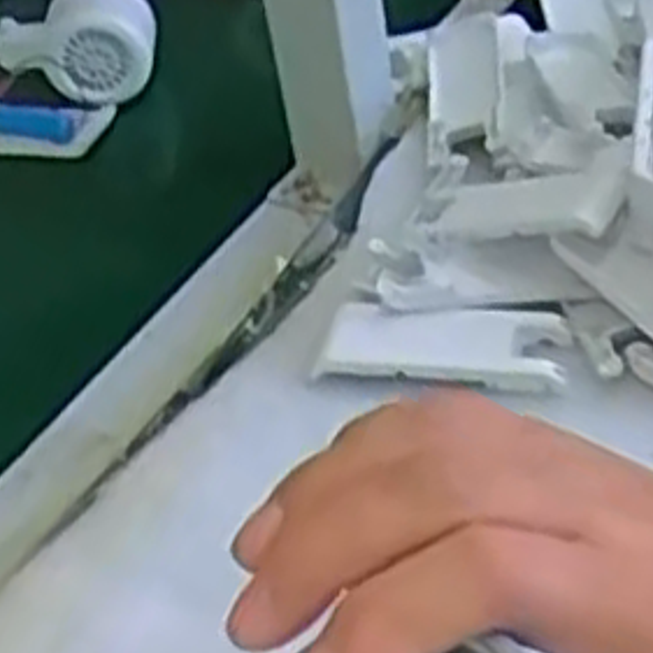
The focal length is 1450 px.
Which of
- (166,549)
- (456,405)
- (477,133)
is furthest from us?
(477,133)

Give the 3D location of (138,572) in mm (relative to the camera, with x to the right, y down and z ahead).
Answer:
(-66, 87, 518)

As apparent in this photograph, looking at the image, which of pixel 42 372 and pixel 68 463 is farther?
pixel 42 372

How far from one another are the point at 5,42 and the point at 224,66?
12.8 centimetres

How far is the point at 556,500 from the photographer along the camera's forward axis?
0.284m

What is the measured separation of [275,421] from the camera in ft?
1.841

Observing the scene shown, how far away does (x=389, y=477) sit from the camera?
27.8 centimetres

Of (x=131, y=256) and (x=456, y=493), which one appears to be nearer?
(x=456, y=493)

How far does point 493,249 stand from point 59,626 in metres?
0.235

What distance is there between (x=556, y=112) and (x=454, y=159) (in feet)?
0.184

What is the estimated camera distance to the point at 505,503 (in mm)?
277

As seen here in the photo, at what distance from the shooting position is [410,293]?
0.598m

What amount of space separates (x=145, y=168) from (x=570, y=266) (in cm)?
30.3

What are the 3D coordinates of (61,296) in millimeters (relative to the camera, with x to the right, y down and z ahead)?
(-136, -15, 764)

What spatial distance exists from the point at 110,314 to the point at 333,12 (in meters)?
0.202

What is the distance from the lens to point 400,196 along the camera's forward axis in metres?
0.677

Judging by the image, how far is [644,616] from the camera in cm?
28.0

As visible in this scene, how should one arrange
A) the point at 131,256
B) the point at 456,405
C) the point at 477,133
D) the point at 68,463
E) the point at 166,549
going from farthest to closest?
the point at 131,256 > the point at 477,133 > the point at 68,463 > the point at 166,549 > the point at 456,405

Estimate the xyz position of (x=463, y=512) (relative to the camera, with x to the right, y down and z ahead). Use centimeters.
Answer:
(2.6, 3.5, 26.9)

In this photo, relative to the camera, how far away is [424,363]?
1.883 feet

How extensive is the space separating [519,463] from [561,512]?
14mm

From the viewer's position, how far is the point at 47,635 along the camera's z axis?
1.670ft

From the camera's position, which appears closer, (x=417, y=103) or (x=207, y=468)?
(x=207, y=468)
